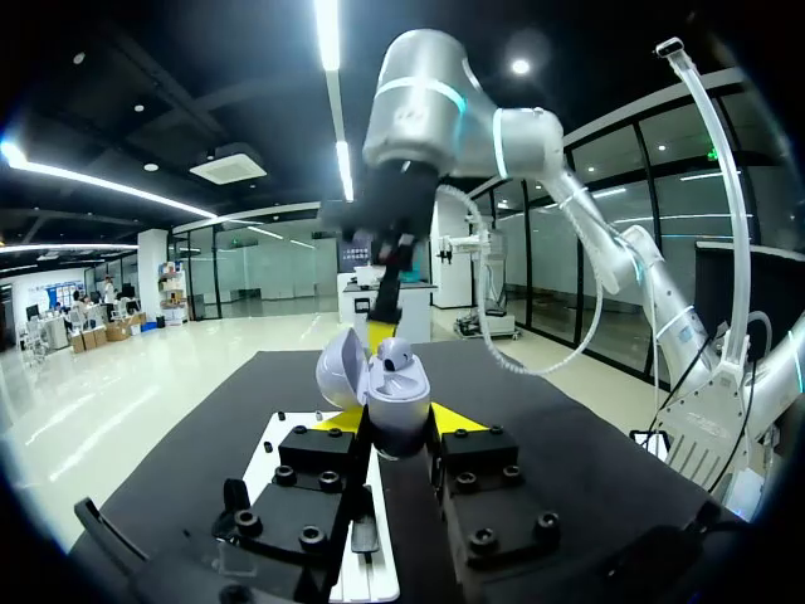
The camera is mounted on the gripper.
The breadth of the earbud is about 0.5 inches.
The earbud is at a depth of 4.3 inches.
